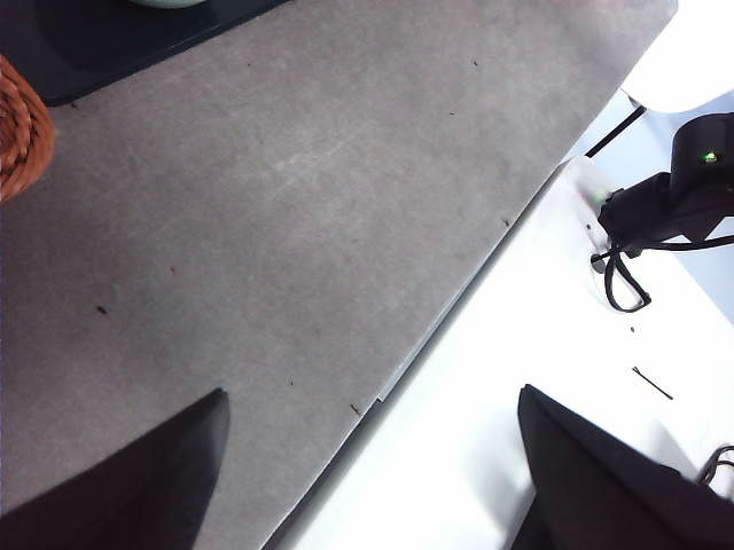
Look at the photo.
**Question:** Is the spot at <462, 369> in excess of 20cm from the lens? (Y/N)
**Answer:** Y

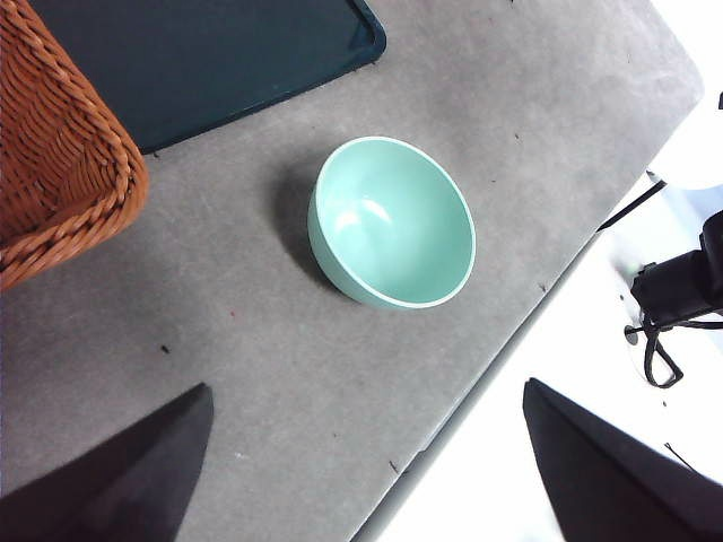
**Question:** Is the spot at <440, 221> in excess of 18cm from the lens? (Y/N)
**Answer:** Y

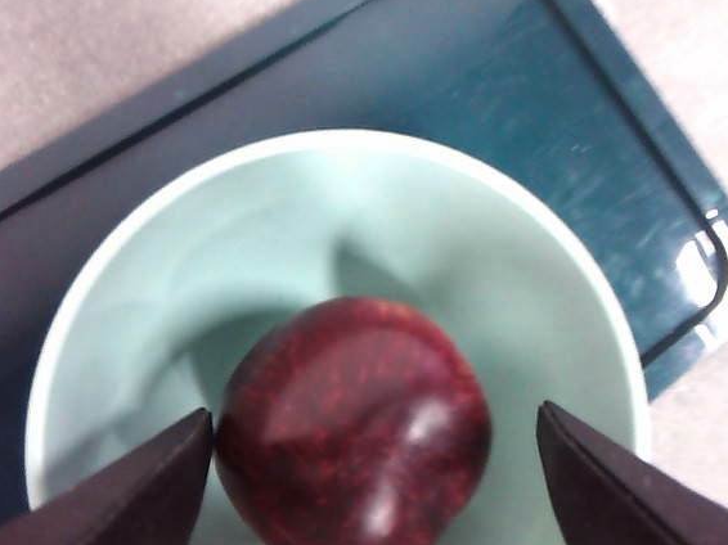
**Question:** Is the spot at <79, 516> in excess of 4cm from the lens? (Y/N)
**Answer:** Y

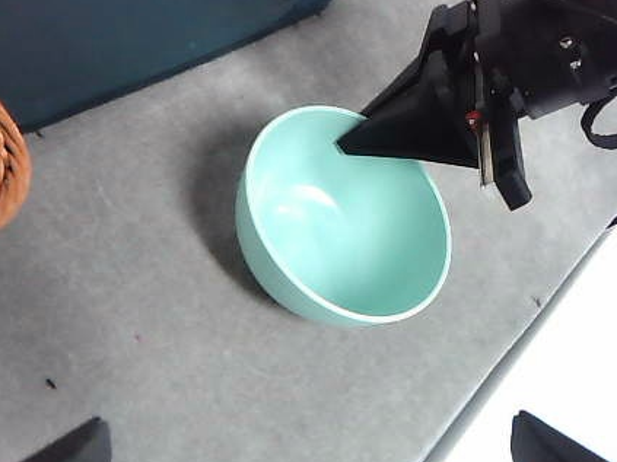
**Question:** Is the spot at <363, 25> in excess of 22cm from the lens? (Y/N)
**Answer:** Y

